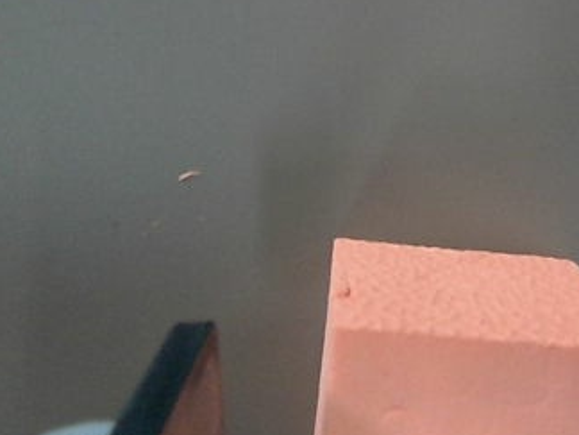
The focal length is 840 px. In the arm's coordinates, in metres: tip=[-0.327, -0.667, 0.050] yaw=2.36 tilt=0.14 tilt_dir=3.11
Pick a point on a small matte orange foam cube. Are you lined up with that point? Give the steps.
Small matte orange foam cube: pixel (486, 392)
Going straight down, the gripper lands at: (467, 347)
Error right in the image ≈ 0.002 m
Error up in the image ≈ -0.004 m
Image right, in the arm's axes = (cos(yaw), sin(yaw)) = (cos(2.36), sin(2.36)) = (-0.710, 0.704)
Image up, in the arm's axes = (-sin(yaw), cos(yaw)) = (-0.704, -0.710)
Move = error right × image right + error up × image up = 0.002 × (-0.710, 0.704) + (-0.004) × (-0.704, -0.710) = (0.001, 0.004) m
New position = tip + move = (-0.327, -0.667) + (0.001, 0.004) = (-0.326, -0.663) m
Length of the move = √(0.001² + 0.004²) = 0.004 m
Lined up (within 0.02 m)? 0.004 < 0.02, so yes
